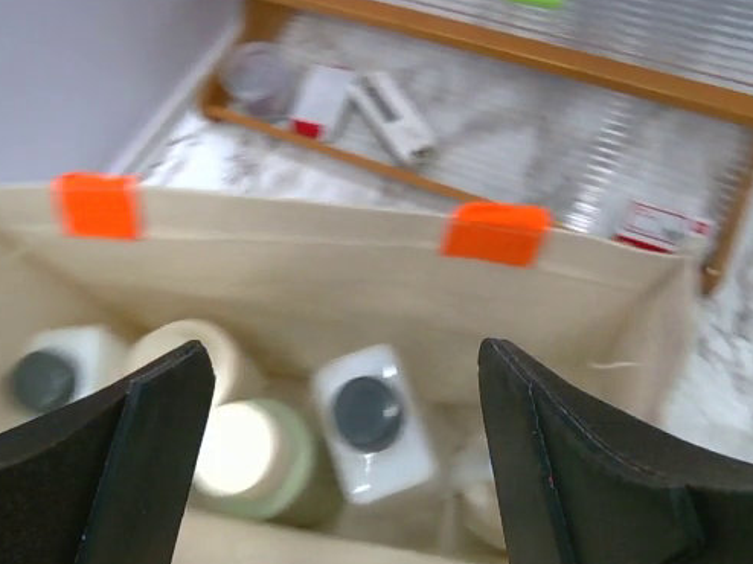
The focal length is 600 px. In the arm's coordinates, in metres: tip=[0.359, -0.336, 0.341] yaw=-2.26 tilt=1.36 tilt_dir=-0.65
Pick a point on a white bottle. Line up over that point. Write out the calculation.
White bottle: pixel (378, 444)
Where the gripper would land: (408, 468)
Offset right in the image ≈ -0.012 m
Offset up in the image ≈ 0.010 m
Image right, in the arm's axes = (cos(yaw), sin(yaw)) = (cos(-2.26), sin(-2.26)) = (-0.636, -0.772)
Image up, in the arm's axes = (-sin(yaw), cos(yaw)) = (0.772, -0.636)
Move = offset right × image right + offset up × image up = -0.012 × (-0.636, -0.772) + 0.010 × (0.772, -0.636) = (0.015, 0.003) m
New position = tip + move = (0.359, -0.336) + (0.015, 0.003) = (0.374, -0.333) m
Distance to move = √(0.015² + 0.003²) = 0.015 m
Lined up before moving (within 0.02 m)? 0.015 < 0.02, so yes
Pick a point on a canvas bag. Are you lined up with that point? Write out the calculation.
Canvas bag: pixel (270, 265)
Where the gripper would land: (408, 468)
Offset right in the image ≈ -0.066 m
Offset up in the image ≈ 0.101 m
Image right, in the arm's axes = (cos(yaw), sin(yaw)) = (cos(-2.26), sin(-2.26)) = (-0.636, -0.772)
Image up, in the arm's axes = (-sin(yaw), cos(yaw)) = (0.772, -0.636)
Move = offset right × image right + offset up × image up = -0.066 × (-0.636, -0.772) + 0.101 × (0.772, -0.636) = (0.120, -0.013) m
New position = tip + move = (0.359, -0.336) + (0.120, -0.013) = (0.479, -0.349) m
Distance to move = √(0.120² + (-0.013)²) = 0.121 m
Lined up (within 0.02 m)? 0.121 ≥ 0.02, so no
